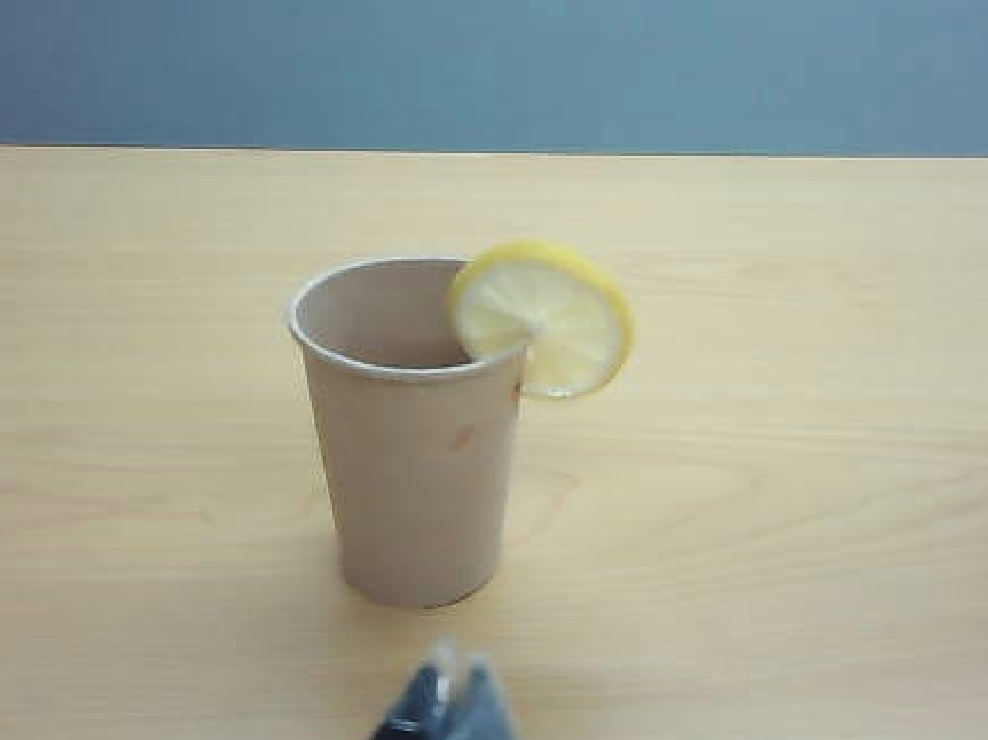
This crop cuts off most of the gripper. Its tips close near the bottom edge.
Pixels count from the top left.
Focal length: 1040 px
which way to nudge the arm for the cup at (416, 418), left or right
left
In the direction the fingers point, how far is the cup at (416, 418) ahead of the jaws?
0.170 meters
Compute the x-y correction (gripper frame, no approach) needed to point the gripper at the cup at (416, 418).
left by 0.029 meters; down by 0.090 meters
